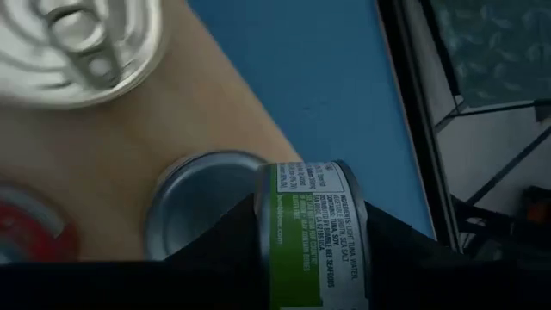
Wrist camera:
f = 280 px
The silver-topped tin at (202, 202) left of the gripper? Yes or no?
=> Yes
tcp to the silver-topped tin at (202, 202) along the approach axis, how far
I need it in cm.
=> 2.3 cm
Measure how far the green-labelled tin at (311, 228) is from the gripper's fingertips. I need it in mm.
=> 32 mm
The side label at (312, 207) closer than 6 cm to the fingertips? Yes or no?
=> Yes
